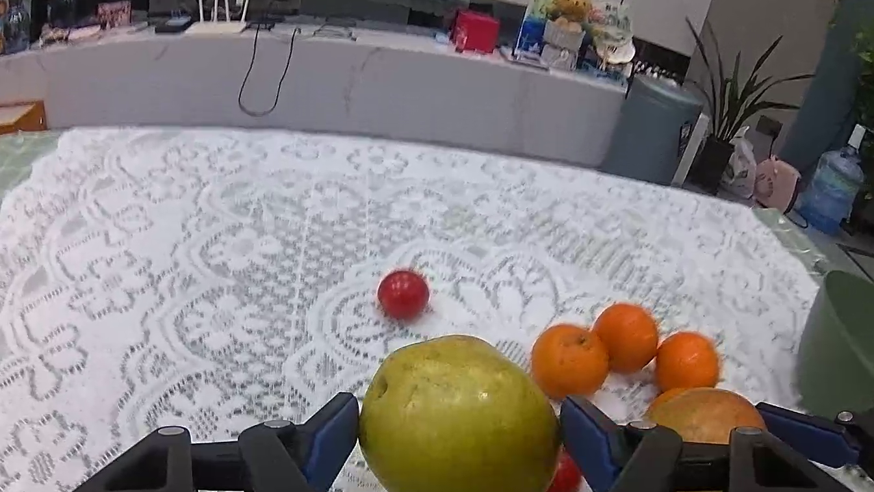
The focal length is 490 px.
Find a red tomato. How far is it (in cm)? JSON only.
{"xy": [403, 294], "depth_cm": 29.1}
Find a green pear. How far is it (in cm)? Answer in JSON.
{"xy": [457, 427], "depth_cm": 12.5}
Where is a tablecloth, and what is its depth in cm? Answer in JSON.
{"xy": [169, 257], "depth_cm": 29.9}
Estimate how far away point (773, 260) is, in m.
0.505
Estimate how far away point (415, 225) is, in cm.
39.1
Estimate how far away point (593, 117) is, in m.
1.585
